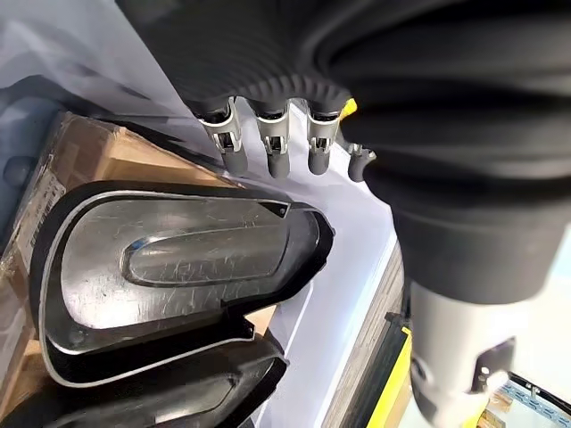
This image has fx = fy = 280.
<question>Who is nearer to the camera, pixel column 29, row 352 or pixel column 189, row 53?</question>
<answer>The nearer one is pixel column 189, row 53.</answer>
<question>What's the camera depth reading for pixel column 104, row 218? Use m. No need to be exact.</question>
<answer>The depth is 0.20 metres.</answer>
<question>What's the camera's distance to pixel column 146, row 41? Use m. No need to be exact.</question>
<answer>Pixel column 146, row 41 sits about 0.07 metres away.</answer>
<question>How far does pixel column 22, row 53 sit from pixel column 322, row 283? Use m. No need to be exact.</question>
<answer>~0.41 metres</answer>
<question>What is the distance between pixel column 189, row 53 and pixel column 29, row 352, measured point to point? Use m. No need to be exact.</question>
<answer>0.25 metres or so.</answer>
<question>Given pixel column 22, row 53 and pixel column 322, row 283, return the one closer to the camera.</question>
<answer>Going with pixel column 22, row 53.</answer>
<question>What's the camera's distance to pixel column 262, row 269? Use m. No need to be exact.</question>
<answer>That's 0.34 metres.</answer>
